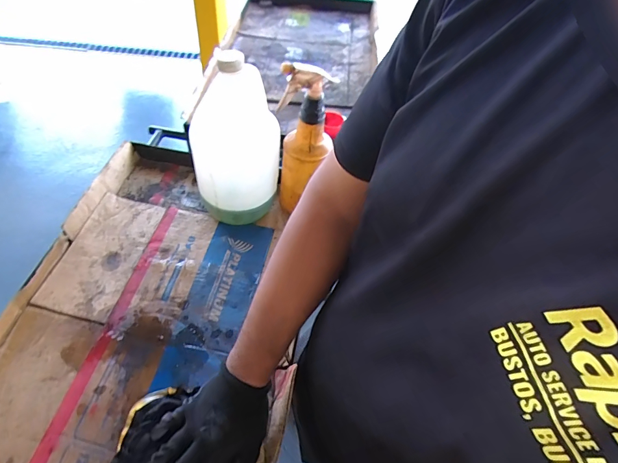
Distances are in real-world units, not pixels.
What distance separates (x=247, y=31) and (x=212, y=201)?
908 millimetres

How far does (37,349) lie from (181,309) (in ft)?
0.737

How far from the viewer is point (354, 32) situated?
136.2 cm

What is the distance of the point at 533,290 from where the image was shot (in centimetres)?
18.5

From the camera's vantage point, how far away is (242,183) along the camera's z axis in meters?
0.656

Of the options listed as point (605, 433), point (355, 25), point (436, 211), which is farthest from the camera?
point (355, 25)

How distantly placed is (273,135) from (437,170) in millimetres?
455

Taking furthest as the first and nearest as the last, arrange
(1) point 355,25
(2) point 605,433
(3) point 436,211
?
(1) point 355,25 > (3) point 436,211 > (2) point 605,433

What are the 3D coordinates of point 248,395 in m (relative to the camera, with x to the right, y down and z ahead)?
(-0.076, 0.203, 0.444)

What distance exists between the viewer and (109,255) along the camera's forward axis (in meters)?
0.642

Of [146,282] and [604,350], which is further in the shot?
[146,282]

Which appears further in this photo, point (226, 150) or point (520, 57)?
point (226, 150)

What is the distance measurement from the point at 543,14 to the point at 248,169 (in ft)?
1.654

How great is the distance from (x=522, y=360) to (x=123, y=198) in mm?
740

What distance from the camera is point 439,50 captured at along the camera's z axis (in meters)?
0.250

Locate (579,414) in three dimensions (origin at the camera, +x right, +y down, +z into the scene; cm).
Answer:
(11.2, 7.7, 16.8)

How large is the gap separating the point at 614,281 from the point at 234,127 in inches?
21.48

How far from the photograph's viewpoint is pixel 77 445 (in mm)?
459

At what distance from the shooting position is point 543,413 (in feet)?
0.587

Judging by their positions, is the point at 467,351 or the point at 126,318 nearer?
the point at 467,351

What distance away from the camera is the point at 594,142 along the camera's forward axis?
17.2 cm

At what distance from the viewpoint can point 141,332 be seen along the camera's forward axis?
1.838 ft

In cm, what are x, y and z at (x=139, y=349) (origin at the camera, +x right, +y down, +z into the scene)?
(-26.5, 18.4, 54.4)
